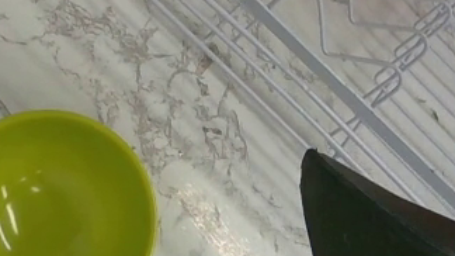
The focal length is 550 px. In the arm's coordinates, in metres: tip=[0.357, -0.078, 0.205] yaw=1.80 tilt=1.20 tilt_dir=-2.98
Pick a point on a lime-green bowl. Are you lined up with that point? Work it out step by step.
Lime-green bowl: pixel (56, 225)
Going straight down, the gripper lands at: (88, 225)
Error right in the picture ~ -0.019 m
Error up in the picture ~ -0.001 m
Picture right, in the arm's axes = (cos(yaw), sin(yaw)) = (cos(1.80), sin(1.80)) = (-0.227, 0.974)
Picture up, in the arm's axes = (-sin(yaw), cos(yaw)) = (-0.974, -0.227)
Move = error right * picture right + error up * picture up = -0.019 * (-0.227, 0.974) + (-0.001) * (-0.974, -0.227) = (0.005, -0.018) m
New position = tip + move = (0.357, -0.078) + (0.005, -0.018) = (0.362, -0.096) m
Length of the move = sqrt(0.005**2 + (-0.018)**2) = 0.019 m
Lined up (within 0.02 m)? 0.019 < 0.02, so yes
